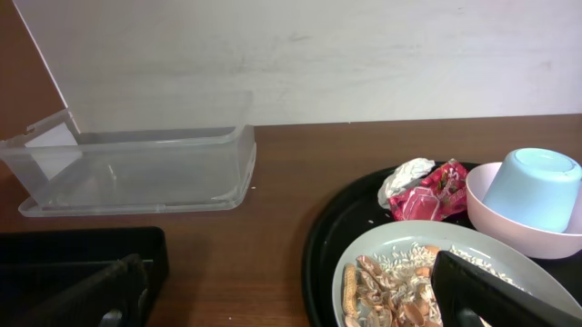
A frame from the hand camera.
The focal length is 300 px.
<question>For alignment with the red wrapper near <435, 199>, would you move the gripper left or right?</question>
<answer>Right for the red wrapper near <435, 199>.</answer>
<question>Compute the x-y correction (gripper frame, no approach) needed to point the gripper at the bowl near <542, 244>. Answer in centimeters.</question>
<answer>The in-plane displacement from the gripper axis to the bowl near <542, 244> amounts to 22.8 centimeters right and 11.0 centimeters down.</answer>
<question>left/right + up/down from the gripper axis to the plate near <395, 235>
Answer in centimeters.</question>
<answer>The alignment correction needed for the plate near <395, 235> in the gripper's frame is 11.0 centimeters right and 13.3 centimeters down.</answer>
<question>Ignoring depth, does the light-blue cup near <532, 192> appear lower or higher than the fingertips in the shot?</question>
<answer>The light-blue cup near <532, 192> is higher in the shot.</answer>
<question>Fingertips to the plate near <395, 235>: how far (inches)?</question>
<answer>Close to 9.7 inches.</answer>
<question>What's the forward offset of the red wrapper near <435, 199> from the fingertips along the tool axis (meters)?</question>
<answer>Roughly 0.228 meters.</answer>
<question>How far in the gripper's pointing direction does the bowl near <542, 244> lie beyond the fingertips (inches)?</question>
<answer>5.3 inches from the fingertips.</answer>
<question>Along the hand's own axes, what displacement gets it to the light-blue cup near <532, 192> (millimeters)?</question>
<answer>In the end effector's own frame, reaching the light-blue cup near <532, 192> takes a move of 221 millimeters right, 69 millimeters down and 159 millimeters forward.</answer>
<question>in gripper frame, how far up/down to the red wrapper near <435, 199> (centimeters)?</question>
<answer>The up/down offset of the red wrapper near <435, 199> from the tool axis, in the tool frame, is 12.1 centimeters down.</answer>
